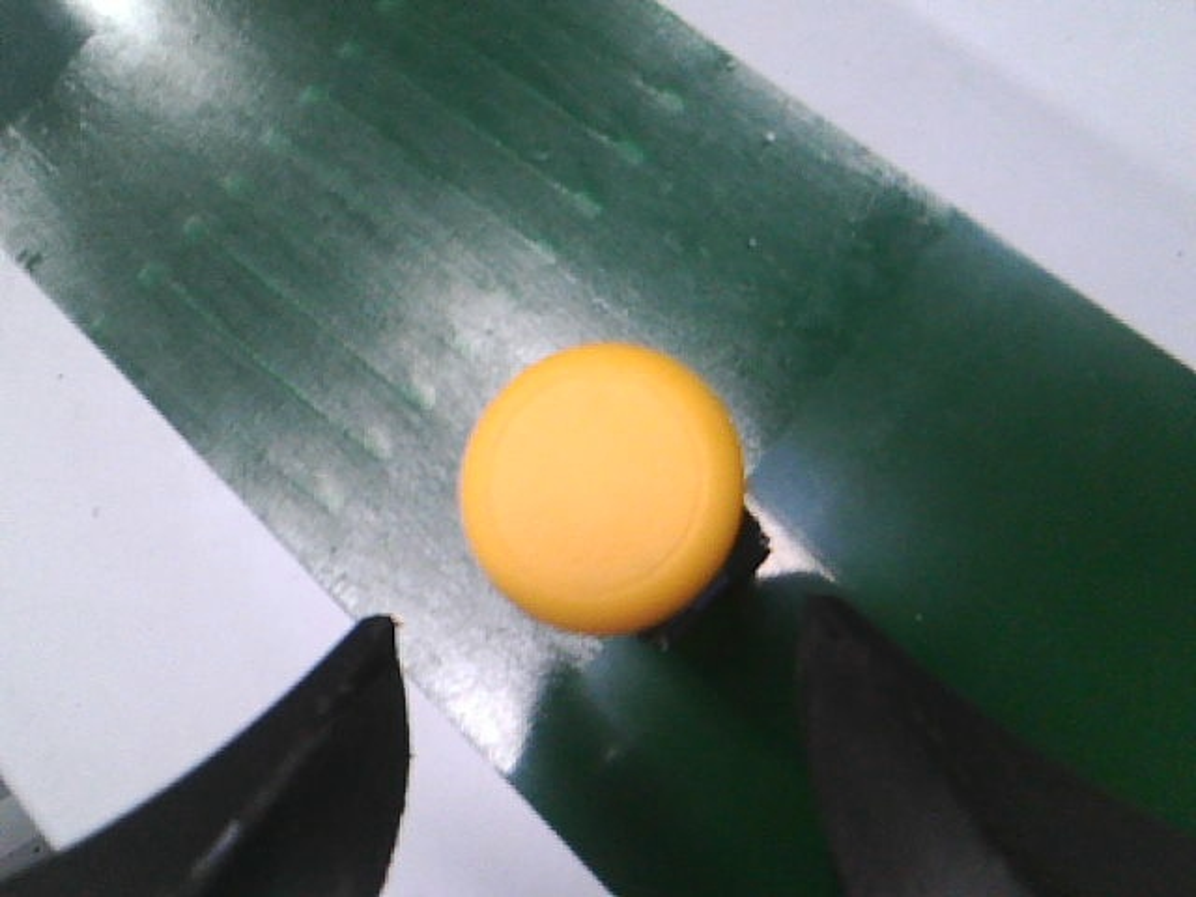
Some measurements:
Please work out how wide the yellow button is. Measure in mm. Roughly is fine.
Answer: 40
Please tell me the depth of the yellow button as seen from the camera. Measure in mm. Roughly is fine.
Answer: 125
